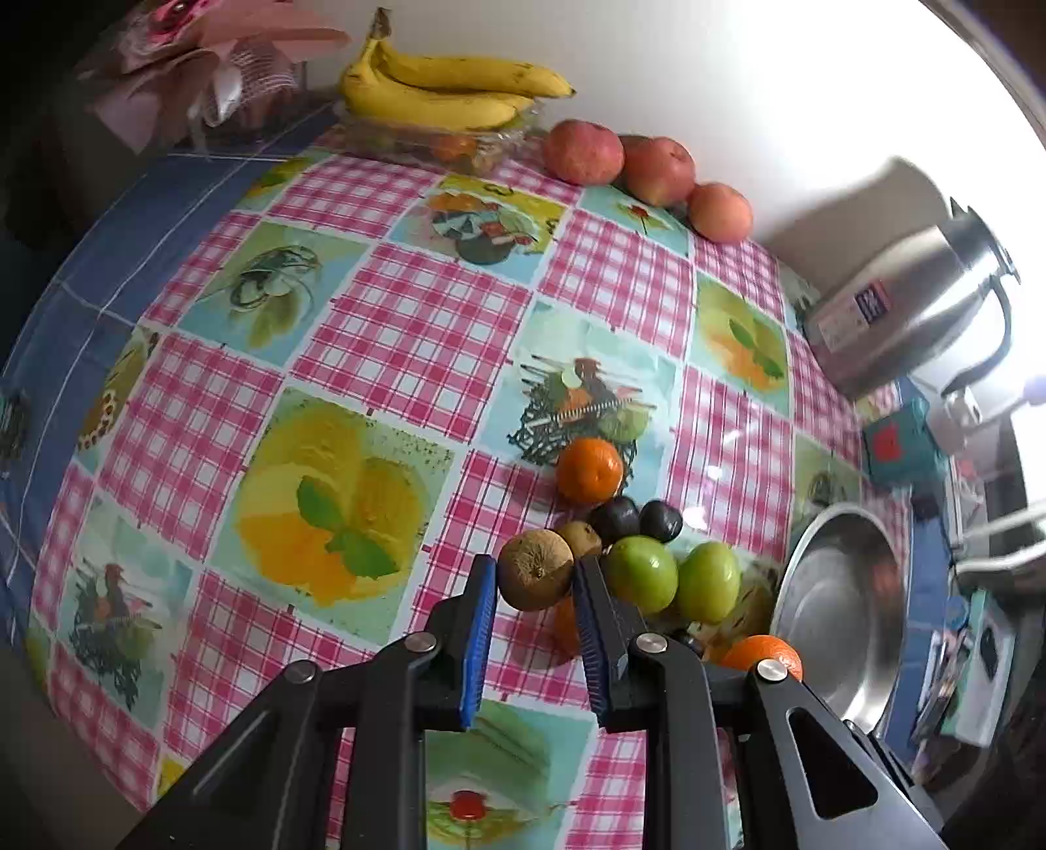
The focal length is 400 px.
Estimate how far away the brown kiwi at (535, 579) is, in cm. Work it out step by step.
Real size ≈ 2.5 cm
Opposite edges: (535, 529), (535, 611)
Size in pixels = 611 - 529 = 82 px
Distance from the camera = focal length * real size / size in pixels = 400 * 2.5 / 82 = 12.2 cm
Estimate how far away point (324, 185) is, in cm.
25.1
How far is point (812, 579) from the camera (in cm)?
25.4
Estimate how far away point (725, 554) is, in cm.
20.5
